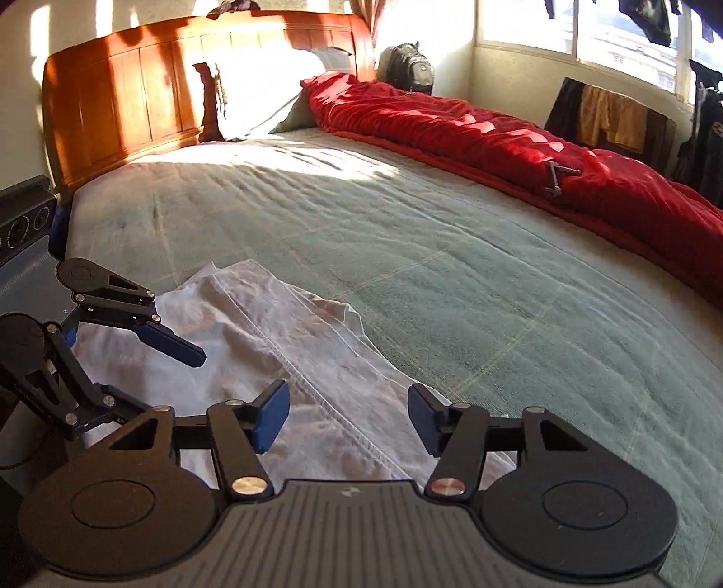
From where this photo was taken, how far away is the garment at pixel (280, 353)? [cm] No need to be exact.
roughly 28 centimetres
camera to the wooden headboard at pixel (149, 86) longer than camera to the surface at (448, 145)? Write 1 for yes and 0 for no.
1
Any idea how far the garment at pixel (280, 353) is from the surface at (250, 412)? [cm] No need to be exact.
roughly 18 centimetres
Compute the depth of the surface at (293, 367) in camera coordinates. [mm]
roughly 271 millimetres
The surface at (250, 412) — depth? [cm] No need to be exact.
roughly 11 centimetres
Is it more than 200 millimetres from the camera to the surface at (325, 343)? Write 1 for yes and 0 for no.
1
